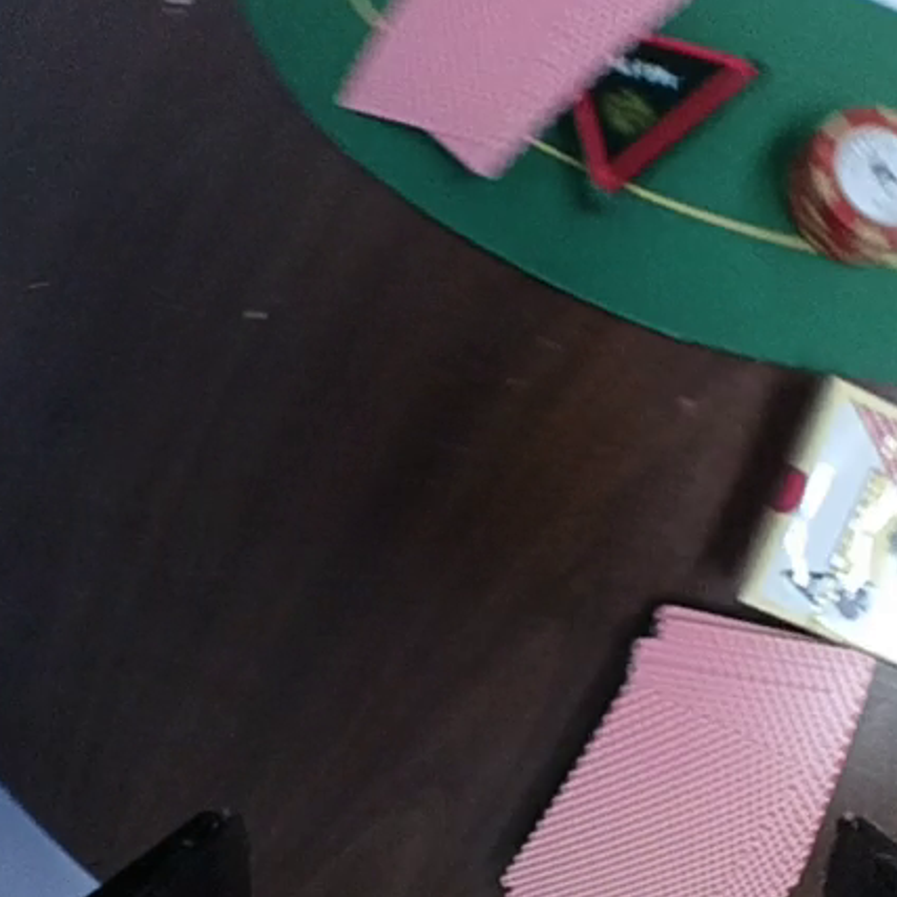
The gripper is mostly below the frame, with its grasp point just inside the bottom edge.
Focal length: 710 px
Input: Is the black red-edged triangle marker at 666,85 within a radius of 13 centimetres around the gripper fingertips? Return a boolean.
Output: False
